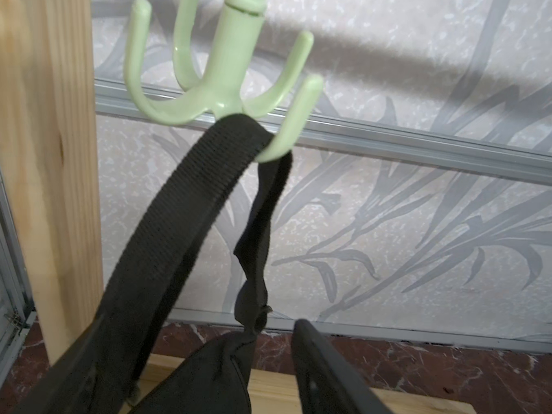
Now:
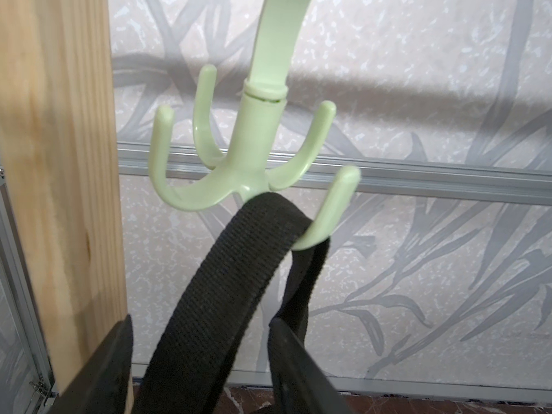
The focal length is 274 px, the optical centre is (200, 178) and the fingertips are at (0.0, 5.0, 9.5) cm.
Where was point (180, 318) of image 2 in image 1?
[148, 220]
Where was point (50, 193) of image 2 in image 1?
[21, 79]
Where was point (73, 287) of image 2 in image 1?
[45, 184]
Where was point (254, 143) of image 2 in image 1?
[231, 58]
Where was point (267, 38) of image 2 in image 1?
out of view
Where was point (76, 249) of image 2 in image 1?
[48, 146]
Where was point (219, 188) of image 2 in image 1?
[194, 106]
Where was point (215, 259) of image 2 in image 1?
[185, 168]
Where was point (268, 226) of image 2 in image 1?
[236, 139]
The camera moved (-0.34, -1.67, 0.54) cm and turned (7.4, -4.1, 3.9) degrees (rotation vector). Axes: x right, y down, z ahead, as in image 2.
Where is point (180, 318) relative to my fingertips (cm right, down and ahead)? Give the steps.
Same point in image 1: (148, 220)
Lens distortion: small, but non-square pixels can throw off triangulation
Estimated depth ≈ 9.3 cm
Right of the camera ≈ -0.7 cm
Down from the camera ≈ 4.4 cm
Offset = (right, down, depth) - fingertips = (-0.7, 4.4, 9.3) - (0.0, 5.0, 9.5) = (-0.7, -0.6, -0.2) cm
Is that point where the fingertips would close? yes
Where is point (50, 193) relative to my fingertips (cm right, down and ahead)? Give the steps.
Same point in image 1: (21, 79)
Lens distortion: small, but non-square pixels can throw off triangulation
Estimated depth ≈ 7.9 cm
Right of the camera = (x - centre x) * depth / focal length = (50 - 200) * 7.9 / 274 = -4.3 cm
Down from the camera = (y - centre y) * depth / focal length = (193 - 178) * 7.9 / 274 = 0.4 cm
Offset = (right, down, depth) - fingertips = (-4.3, 0.4, 7.9) - (0.0, 5.0, 9.5) = (-4.3, -4.6, -1.6) cm
Is that point where the fingertips would close? no
